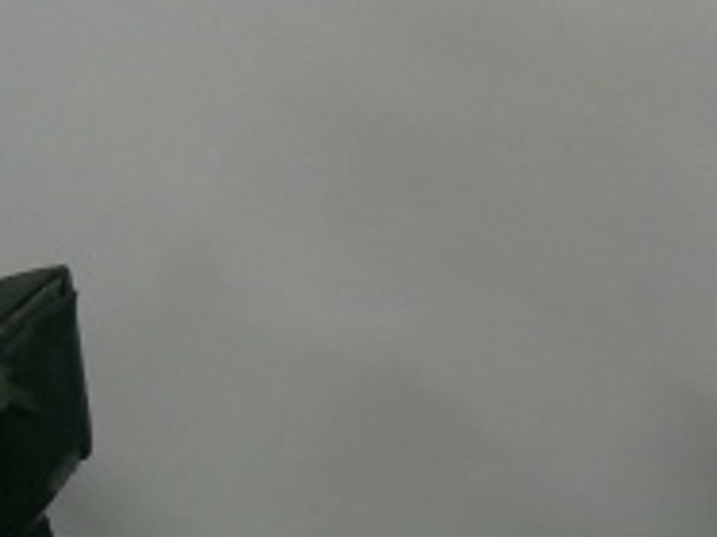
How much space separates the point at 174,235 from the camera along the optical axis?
5.83 inches

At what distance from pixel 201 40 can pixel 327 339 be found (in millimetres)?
71

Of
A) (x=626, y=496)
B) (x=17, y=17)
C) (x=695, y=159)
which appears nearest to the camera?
(x=626, y=496)

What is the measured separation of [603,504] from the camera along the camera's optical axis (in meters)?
0.118

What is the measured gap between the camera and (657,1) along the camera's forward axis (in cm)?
15.8

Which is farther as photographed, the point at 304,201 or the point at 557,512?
the point at 304,201

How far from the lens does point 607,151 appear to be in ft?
0.473

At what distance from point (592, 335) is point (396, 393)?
32 mm

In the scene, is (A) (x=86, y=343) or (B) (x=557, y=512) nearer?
(B) (x=557, y=512)

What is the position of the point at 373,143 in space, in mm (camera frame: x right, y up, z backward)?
(3, 23, -151)

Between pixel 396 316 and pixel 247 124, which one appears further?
pixel 247 124

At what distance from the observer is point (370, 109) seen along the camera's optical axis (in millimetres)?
155

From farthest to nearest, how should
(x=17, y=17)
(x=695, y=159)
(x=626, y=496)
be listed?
(x=17, y=17) → (x=695, y=159) → (x=626, y=496)

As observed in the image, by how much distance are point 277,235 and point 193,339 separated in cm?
2.3

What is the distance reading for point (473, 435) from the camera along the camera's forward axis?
0.125 meters

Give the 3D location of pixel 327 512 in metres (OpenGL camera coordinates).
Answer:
(-0.004, -0.036, -0.124)

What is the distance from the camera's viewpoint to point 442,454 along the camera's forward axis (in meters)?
0.125

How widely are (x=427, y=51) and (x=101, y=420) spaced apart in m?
0.088

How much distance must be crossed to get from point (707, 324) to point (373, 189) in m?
0.060

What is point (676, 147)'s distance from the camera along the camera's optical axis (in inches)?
5.62

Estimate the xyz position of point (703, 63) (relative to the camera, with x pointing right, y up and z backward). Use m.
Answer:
(0.064, 0.038, -0.150)

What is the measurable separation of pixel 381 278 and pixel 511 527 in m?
0.045

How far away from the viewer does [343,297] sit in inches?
5.45
